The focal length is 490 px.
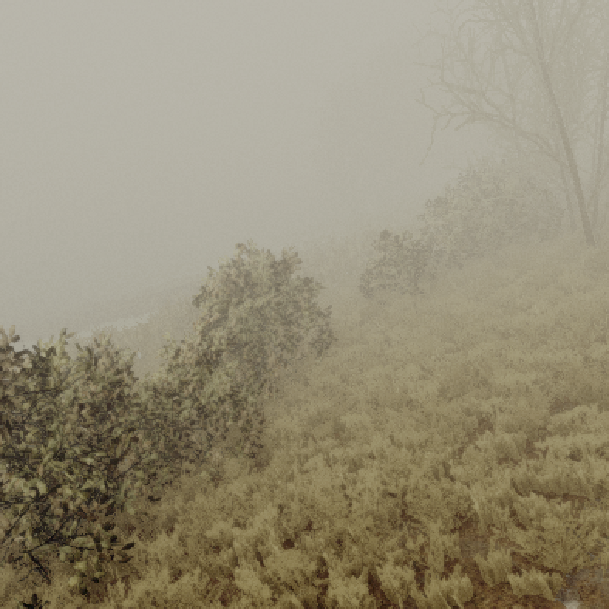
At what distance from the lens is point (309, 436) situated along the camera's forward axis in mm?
9253

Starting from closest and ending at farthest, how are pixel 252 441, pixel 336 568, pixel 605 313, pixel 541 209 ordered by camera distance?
pixel 336 568 → pixel 252 441 → pixel 605 313 → pixel 541 209

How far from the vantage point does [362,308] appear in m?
16.2

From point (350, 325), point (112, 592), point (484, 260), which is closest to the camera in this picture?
point (112, 592)

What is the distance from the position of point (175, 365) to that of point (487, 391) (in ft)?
17.4

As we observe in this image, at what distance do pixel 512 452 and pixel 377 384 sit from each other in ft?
9.69

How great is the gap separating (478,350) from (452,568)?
4.94 m

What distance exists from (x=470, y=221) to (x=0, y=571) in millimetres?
17439

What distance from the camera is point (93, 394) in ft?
23.9

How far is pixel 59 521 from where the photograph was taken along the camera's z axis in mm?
7184

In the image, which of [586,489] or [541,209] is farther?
[541,209]

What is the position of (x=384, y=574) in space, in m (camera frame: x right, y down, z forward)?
(0.77, 2.75, 5.14)

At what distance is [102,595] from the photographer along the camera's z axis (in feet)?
21.0

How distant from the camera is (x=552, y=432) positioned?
7.46 metres

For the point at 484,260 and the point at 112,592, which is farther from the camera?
the point at 484,260

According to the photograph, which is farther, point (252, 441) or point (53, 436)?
point (252, 441)

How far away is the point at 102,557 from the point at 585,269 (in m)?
13.1

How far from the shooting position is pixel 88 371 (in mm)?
6598

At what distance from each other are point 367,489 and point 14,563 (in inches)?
213

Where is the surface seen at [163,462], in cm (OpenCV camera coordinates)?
(-276, 307, 915)
